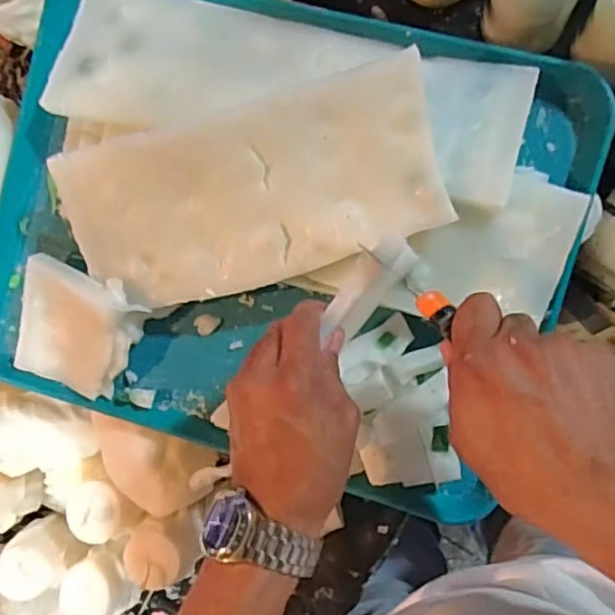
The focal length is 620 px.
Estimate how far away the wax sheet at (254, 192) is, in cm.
45.0
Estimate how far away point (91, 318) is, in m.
0.489
